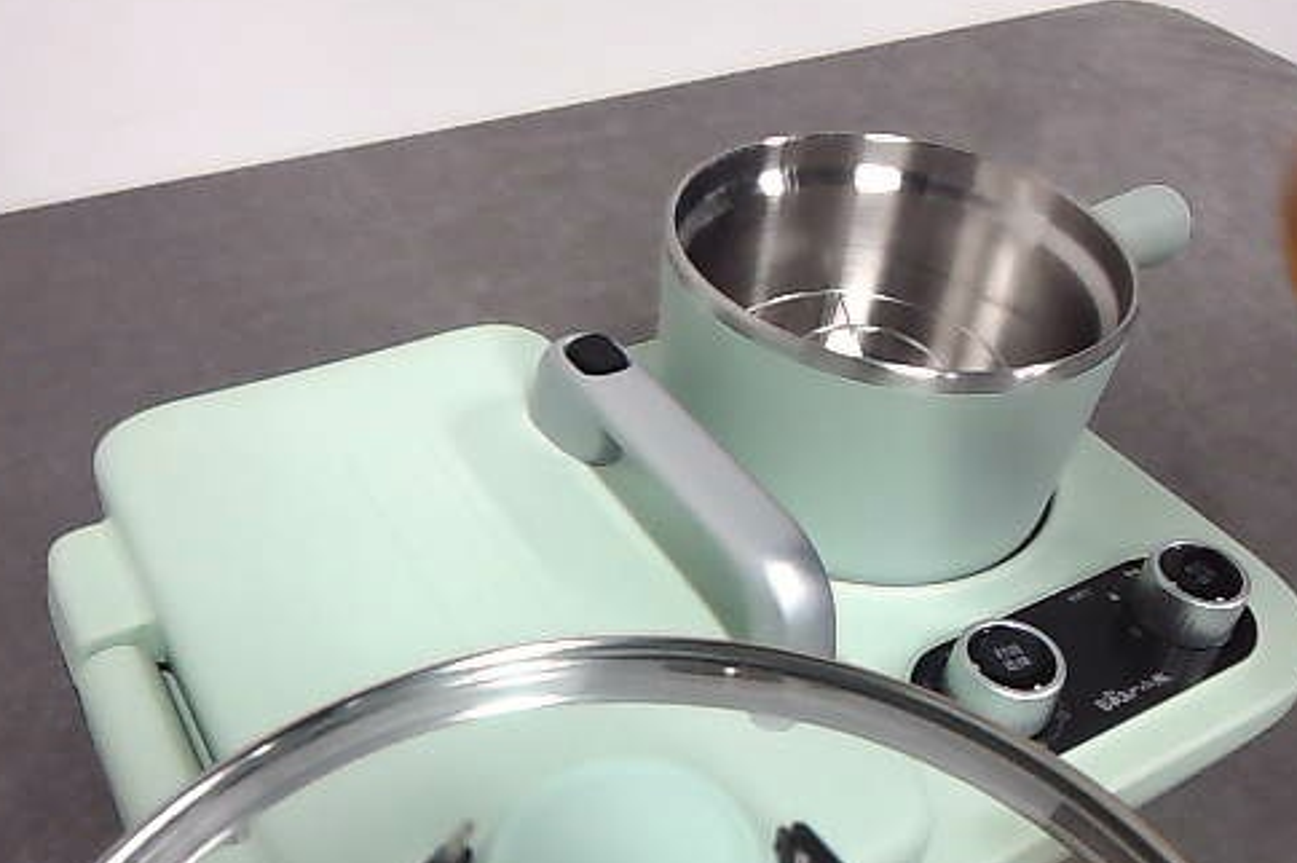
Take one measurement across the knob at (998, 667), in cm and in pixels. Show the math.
Physical span ≈ 3.1 cm
Opposite edges: (956, 646), (1056, 696)
Apparent span = √((1056 − 956)² + (696 − 646)²) = 112 px
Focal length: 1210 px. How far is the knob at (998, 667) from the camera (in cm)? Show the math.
Depth = focal length × physical span / apparent span = 1210 × 3.1 / 112 = 33.5 cm
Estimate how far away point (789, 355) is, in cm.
36.3
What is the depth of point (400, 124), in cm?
73.2
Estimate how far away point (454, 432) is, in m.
0.405
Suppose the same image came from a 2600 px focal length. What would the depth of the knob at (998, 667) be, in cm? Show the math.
Depth = focal length × physical span / apparent span = 2600 × 3.1 / 112 = 72.0 cm
